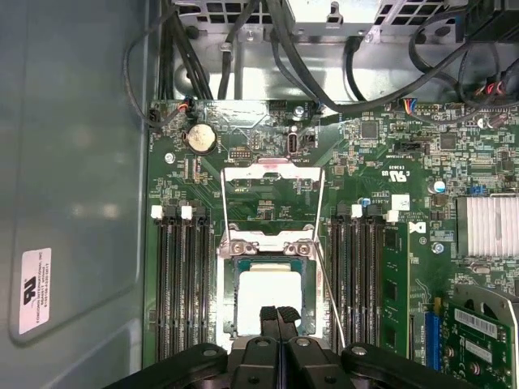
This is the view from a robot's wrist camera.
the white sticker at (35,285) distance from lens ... 123 mm.
